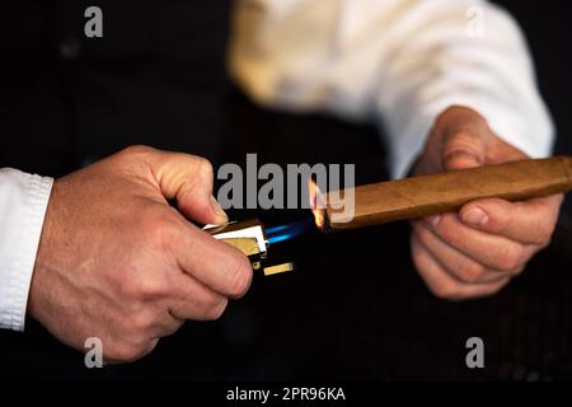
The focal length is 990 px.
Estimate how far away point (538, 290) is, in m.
0.659
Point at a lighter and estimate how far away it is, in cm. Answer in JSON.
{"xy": [249, 243], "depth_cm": 49.5}
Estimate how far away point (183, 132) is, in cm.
70.7
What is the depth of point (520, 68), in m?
0.719
